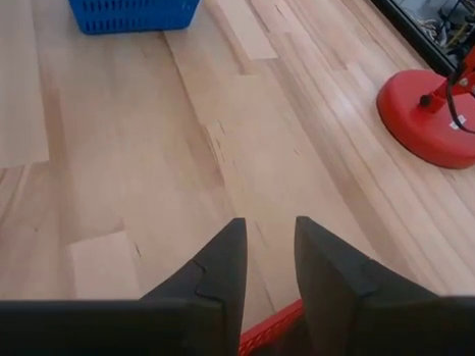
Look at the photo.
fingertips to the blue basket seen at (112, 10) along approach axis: 29 cm.
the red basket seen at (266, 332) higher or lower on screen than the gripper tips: Lower.
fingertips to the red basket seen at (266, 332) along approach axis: 5 cm.
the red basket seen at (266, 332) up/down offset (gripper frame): Down 10 cm.
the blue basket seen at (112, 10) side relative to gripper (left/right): Left.
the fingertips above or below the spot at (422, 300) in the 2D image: Above.
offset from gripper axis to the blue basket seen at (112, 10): Left 15 cm, up 9 cm.
